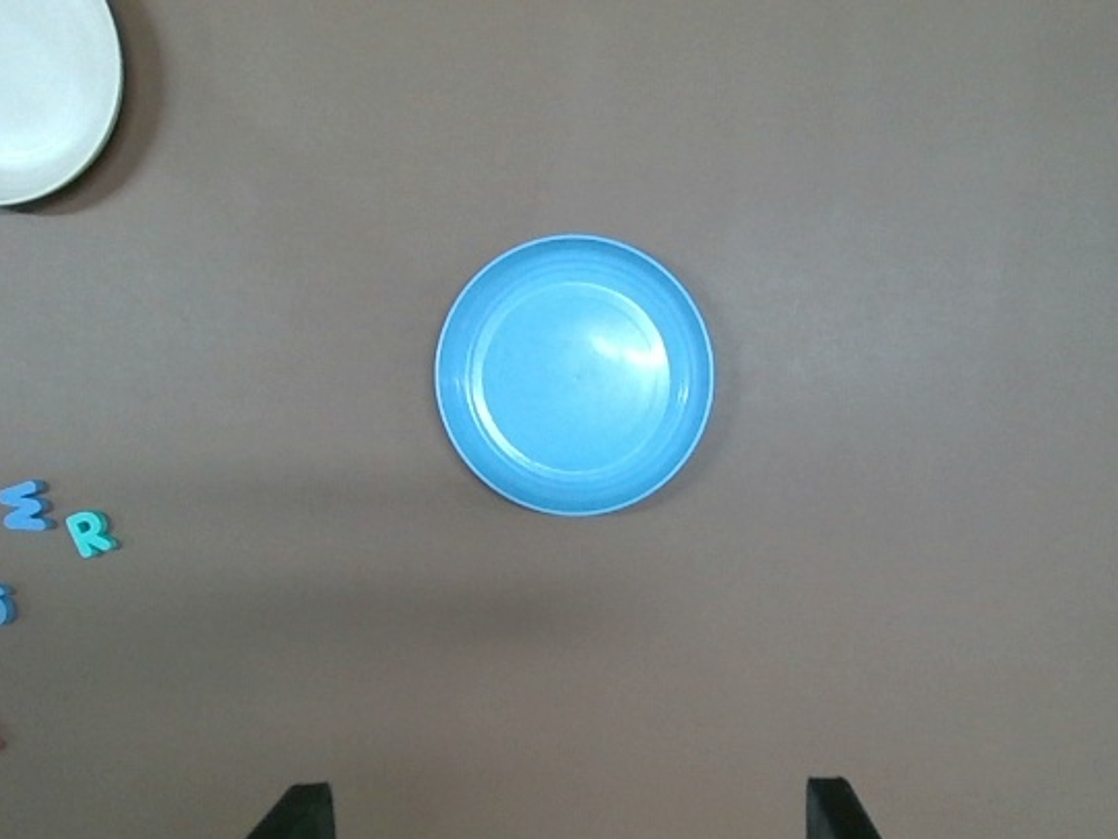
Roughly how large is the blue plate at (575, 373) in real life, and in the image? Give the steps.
True size ≈ 19.7 cm
Edge pixels: (574, 236), (574, 515)
Apparent size = 515 − 236 = 279 px
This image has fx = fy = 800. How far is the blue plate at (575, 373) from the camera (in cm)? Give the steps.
Depth = focal length × true size ÷ apparent size = 800 × 19.7 ÷ 279 = 56.5 cm
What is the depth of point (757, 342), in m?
0.585
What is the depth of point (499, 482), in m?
0.581
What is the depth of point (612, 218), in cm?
57.5
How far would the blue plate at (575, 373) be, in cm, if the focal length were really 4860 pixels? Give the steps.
Depth = focal length × true size ÷ apparent size = 4860 × 19.7 ÷ 279 = 343.2 cm
